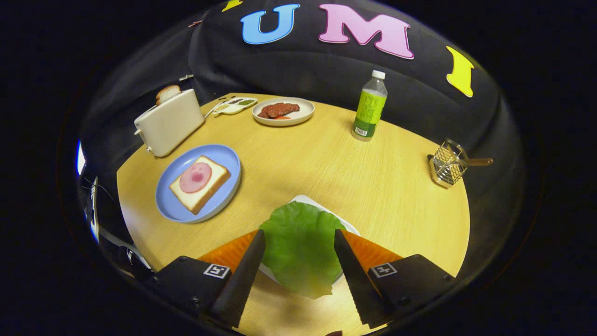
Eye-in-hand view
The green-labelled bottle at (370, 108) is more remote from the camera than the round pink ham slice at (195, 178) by 2.5 in.
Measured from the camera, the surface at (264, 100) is 22.6 in away.
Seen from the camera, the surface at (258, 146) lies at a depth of 14.2 in.
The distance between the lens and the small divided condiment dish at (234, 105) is 20.0 in.
